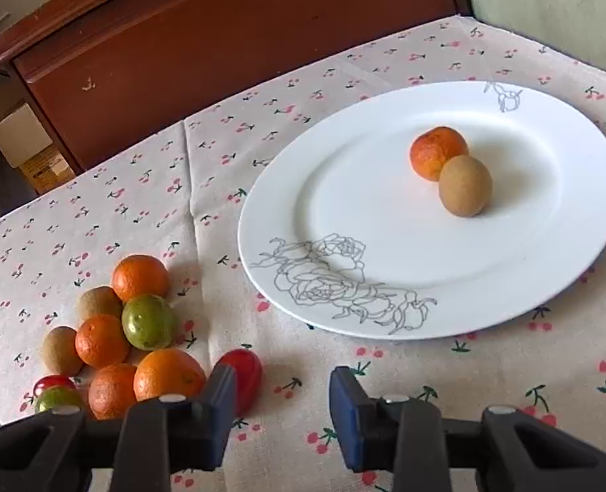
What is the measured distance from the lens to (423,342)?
0.188 meters

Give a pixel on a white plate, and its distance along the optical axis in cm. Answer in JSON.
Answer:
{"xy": [566, 221], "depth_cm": 19.4}

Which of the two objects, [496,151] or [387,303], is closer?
[387,303]

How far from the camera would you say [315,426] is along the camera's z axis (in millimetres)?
178

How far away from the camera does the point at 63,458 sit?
67mm

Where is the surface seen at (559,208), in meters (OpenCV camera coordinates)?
(0.119, -0.018, 0.204)

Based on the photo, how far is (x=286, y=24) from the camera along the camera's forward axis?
16.70 inches

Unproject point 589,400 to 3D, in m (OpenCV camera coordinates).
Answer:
(0.101, 0.053, 0.143)

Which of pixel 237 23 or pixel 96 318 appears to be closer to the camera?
pixel 96 318

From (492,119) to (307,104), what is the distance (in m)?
0.155

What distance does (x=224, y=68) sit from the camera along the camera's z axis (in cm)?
44.0

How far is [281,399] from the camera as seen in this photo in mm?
193

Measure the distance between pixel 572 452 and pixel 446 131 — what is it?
0.196 meters

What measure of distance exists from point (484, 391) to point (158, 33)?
0.405m

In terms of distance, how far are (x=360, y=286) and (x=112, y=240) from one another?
20.3 cm

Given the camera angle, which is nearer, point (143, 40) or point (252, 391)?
point (252, 391)

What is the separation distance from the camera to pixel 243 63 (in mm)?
441

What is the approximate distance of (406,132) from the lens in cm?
29.5

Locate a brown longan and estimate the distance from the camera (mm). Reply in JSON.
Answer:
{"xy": [465, 186], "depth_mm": 214}
